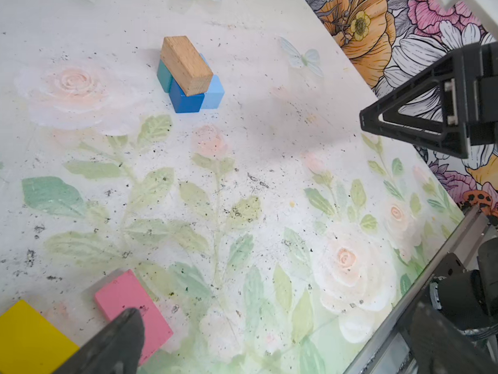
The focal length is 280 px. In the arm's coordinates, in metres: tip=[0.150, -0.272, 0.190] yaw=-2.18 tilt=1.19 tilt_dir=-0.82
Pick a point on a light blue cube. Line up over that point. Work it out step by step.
Light blue cube: at (213, 93)
Going straight down, the gripper lands at: (167, 370)
Gap right in the image ≈ -0.014 m (measured parallel to the ground, though from here the point appears right of the landing spot)
Gap up in the image ≈ 0.270 m
Image right, in the arm's axes = (cos(yaw), sin(yaw)) = (cos(-2.18), sin(-2.18)) = (-0.572, -0.820)
Image up, in the arm's axes = (-sin(yaw), cos(yaw)) = (0.820, -0.572)
Move = gap right × image right + gap up × image up = -0.014 × (-0.572, -0.820) + 0.270 × (0.820, -0.572) = (0.229, -0.143) m
Goal = tip + move = (0.150, -0.272) + (0.229, -0.143) = (0.379, -0.415) m
Distance to move = √(0.229² + (-0.143)²) = 0.270 m
Lined up before moving (within 0.02 m)? 0.270 ≥ 0.02, so no
